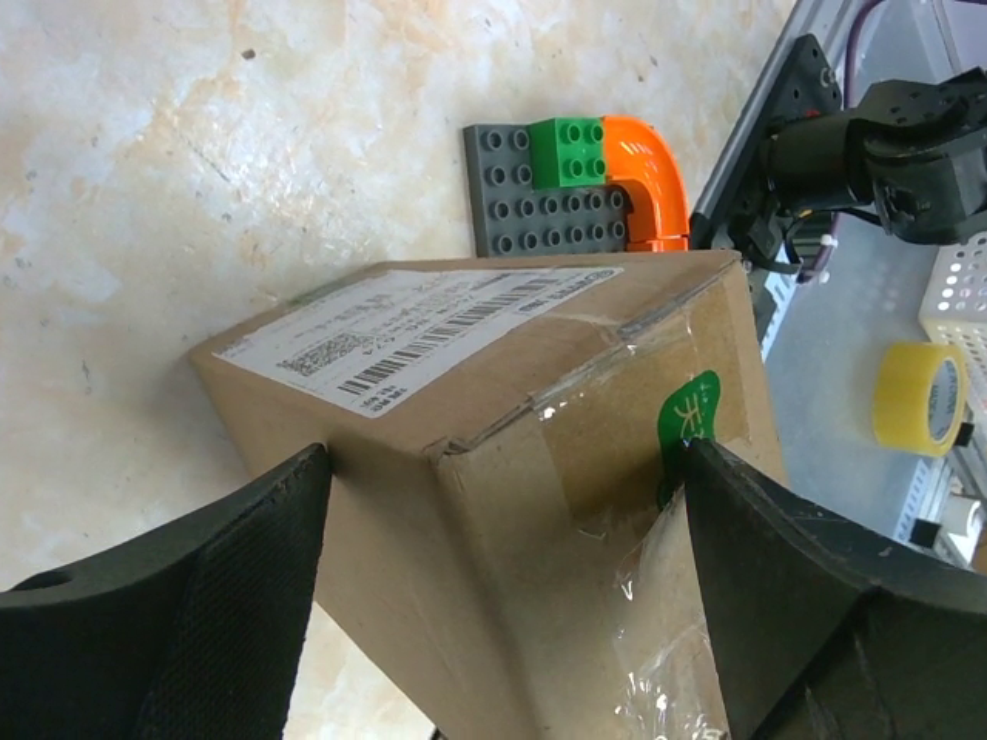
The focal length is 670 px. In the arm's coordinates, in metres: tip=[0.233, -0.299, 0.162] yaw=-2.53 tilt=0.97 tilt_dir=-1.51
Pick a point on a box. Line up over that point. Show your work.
Box: pixel (495, 384)
Going straight down, the gripper lands at: (509, 456)
Error right in the image ≈ -0.014 m
Error up in the image ≈ 0.018 m
Image right, in the arm's axes = (cos(yaw), sin(yaw)) = (cos(-2.53), sin(-2.53)) = (-0.819, -0.574)
Image up, in the arm's axes = (-sin(yaw), cos(yaw)) = (0.574, -0.819)
Move = error right × image right + error up × image up = -0.014 × (-0.819, -0.574) + 0.018 × (0.574, -0.819) = (0.022, -0.007) m
New position = tip + move = (0.233, -0.299) + (0.022, -0.007) = (0.255, -0.306) m
Distance to move = √(0.022² + (-0.007)²) = 0.023 m
Lined up before the move (within 0.02 m)? 0.023 ≥ 0.02, so no
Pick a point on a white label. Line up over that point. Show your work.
White label: pixel (360, 347)
Going straight down, the gripper lands at: (509, 456)
Error right in the image ≈ -0.013 m
Error up in the image ≈ 0.023 m
Image right, in the arm's axes = (cos(yaw), sin(yaw)) = (cos(-2.53), sin(-2.53)) = (-0.819, -0.574)
Image up, in the arm's axes = (-sin(yaw), cos(yaw)) = (0.574, -0.819)
Move = error right × image right + error up × image up = -0.013 × (-0.819, -0.574) + 0.023 × (0.574, -0.819) = (0.024, -0.011) m
New position = tip + move = (0.233, -0.299) + (0.024, -0.011) = (0.257, -0.310) m
Distance to move = √(0.024² + (-0.011)²) = 0.026 m
Lined up before the move (within 0.02 m)? 0.026 ≥ 0.02, so no
